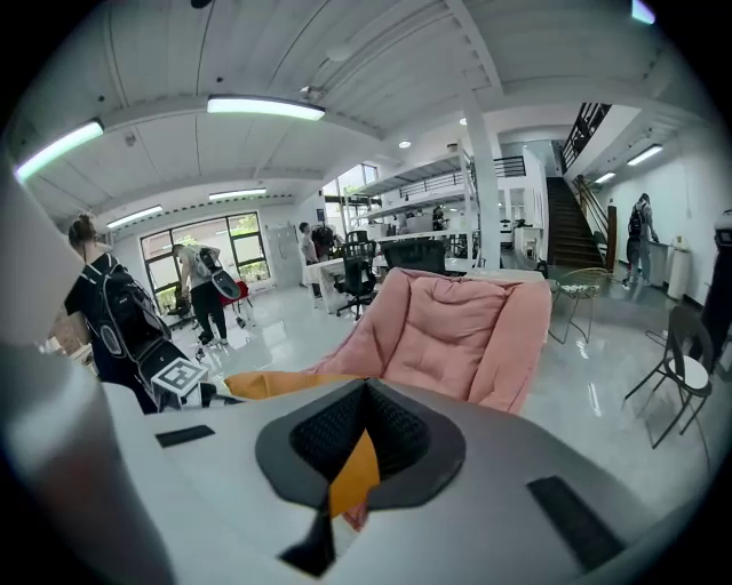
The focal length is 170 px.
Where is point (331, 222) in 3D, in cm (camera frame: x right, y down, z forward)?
(-123.8, -247.0, 557.7)

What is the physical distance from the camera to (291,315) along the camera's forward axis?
2771 millimetres

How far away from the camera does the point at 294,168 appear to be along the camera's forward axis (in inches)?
118.96

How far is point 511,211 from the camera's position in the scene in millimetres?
4898

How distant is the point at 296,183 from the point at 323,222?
1.682 meters

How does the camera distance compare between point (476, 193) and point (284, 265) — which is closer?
point (476, 193)

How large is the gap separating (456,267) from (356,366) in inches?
68.25

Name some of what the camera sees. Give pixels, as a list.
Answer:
- staircase (572, 217)

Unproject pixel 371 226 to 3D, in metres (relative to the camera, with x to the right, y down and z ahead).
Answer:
(0.052, -0.959, 2.347)

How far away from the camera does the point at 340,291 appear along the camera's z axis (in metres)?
2.335

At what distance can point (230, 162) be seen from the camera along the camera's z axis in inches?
79.74

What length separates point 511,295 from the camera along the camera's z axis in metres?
0.425

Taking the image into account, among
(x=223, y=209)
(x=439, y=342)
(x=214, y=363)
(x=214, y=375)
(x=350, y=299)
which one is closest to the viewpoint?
(x=439, y=342)

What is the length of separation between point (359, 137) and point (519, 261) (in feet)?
9.475

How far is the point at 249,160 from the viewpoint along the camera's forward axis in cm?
218.9

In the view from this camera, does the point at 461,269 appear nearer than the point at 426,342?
No

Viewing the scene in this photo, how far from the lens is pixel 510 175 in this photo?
4453 millimetres

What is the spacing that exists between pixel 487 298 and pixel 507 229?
648.0 centimetres
